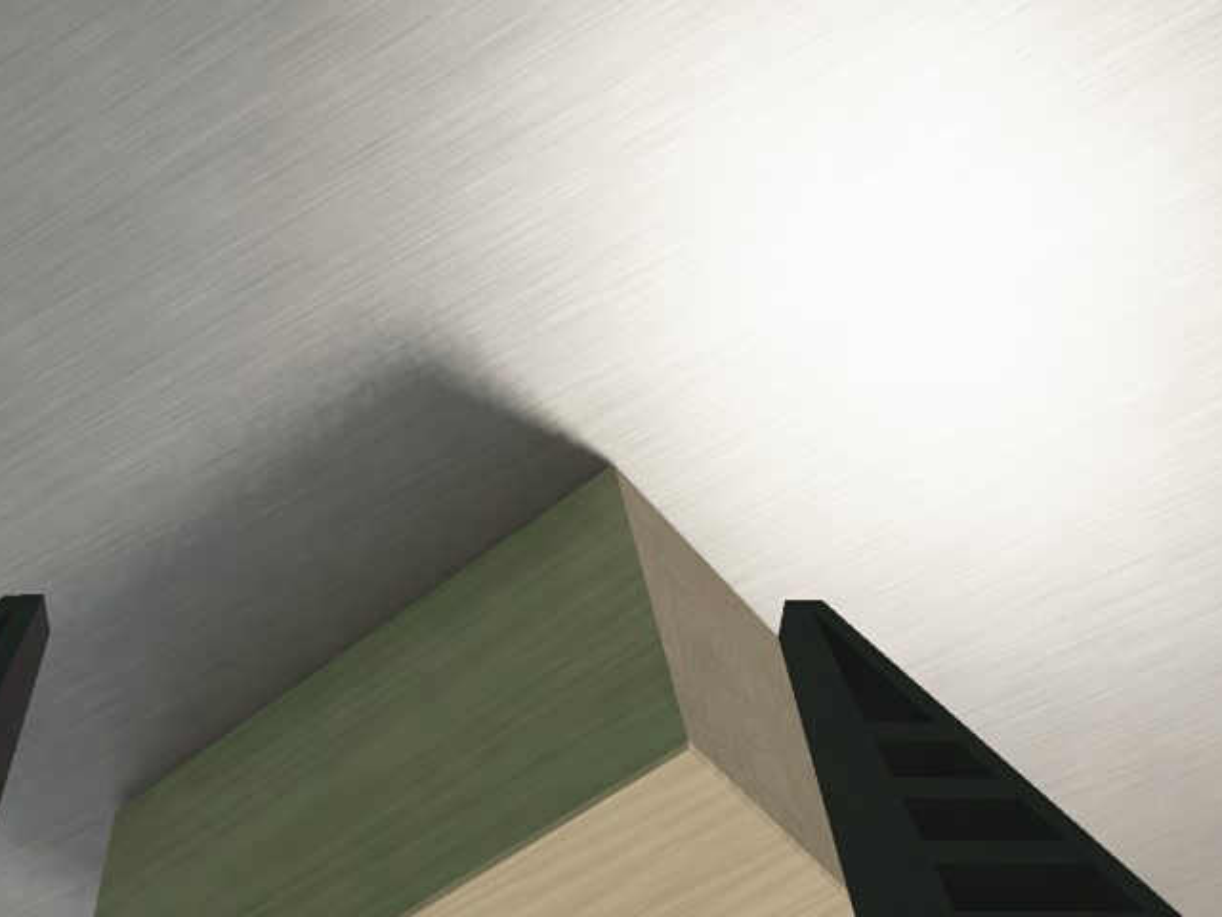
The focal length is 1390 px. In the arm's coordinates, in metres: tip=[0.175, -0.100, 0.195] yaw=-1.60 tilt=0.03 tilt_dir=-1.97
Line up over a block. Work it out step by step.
Block: pixel (512, 755)
Spot straight below the gripper: (394, 109)
Error right in the image: about 0.019 m
Error up in the image: about -0.088 m
Image right, in the arm's axes = (cos(yaw), sin(yaw)) = (cos(-1.60), sin(-1.60)) = (-0.029, -1.000)
Image up, in the arm's axes = (-sin(yaw), cos(yaw)) = (1.000, -0.029)
Move = error right * image right + error up * image up = 0.019 * (-0.029, -1.000) + (-0.088) * (1.000, -0.029) = (-0.089, -0.016) m
New position = tip + move = (0.175, -0.100) + (-0.089, -0.016) = (0.086, -0.116) m
Distance to move = sqrt((-0.089)^2 + (-0.016)^2) = 0.090 m
Lined up before moving (within 0.02 m)? 0.090 >= 0.02, so no
